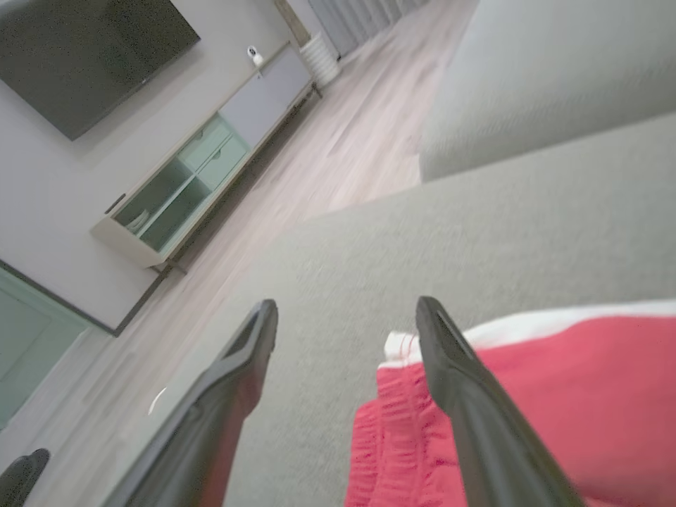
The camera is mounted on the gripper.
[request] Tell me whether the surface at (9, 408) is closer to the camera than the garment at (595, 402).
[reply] No.
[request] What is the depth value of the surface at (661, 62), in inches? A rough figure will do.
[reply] The surface at (661, 62) sits about 13 in away.
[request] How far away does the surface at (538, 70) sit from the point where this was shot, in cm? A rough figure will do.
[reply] Somewhere near 43 cm.
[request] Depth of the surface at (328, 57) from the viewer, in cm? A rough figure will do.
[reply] The depth is 327 cm.
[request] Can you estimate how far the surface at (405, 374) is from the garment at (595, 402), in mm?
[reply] Close to 71 mm.
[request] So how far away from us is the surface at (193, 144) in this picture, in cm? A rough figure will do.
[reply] Roughly 220 cm.
